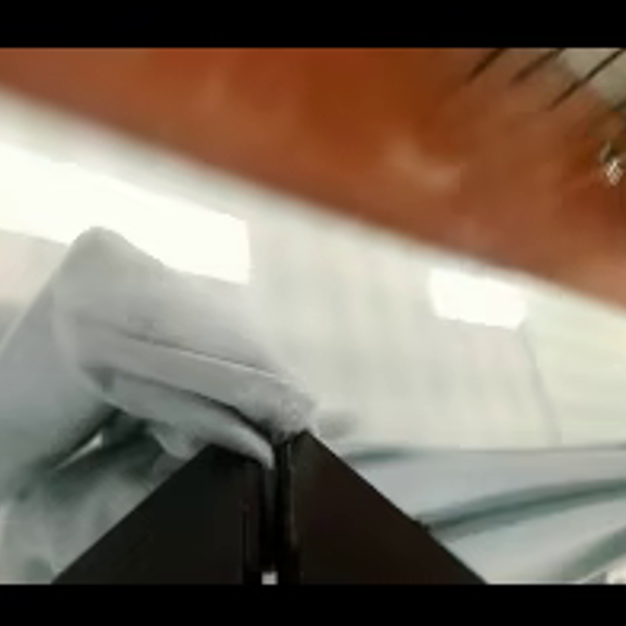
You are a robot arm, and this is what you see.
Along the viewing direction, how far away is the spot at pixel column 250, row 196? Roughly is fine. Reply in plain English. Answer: Its depth is about 73 centimeters.
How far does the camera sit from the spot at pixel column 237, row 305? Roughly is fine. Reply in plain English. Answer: Close to 66 centimeters.
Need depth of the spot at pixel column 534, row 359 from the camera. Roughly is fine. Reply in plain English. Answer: 101 centimeters or so.
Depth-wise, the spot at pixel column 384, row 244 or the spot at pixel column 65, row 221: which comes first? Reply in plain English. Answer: The spot at pixel column 65, row 221 is closer.
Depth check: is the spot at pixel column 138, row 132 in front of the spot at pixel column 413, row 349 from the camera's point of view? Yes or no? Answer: Yes.
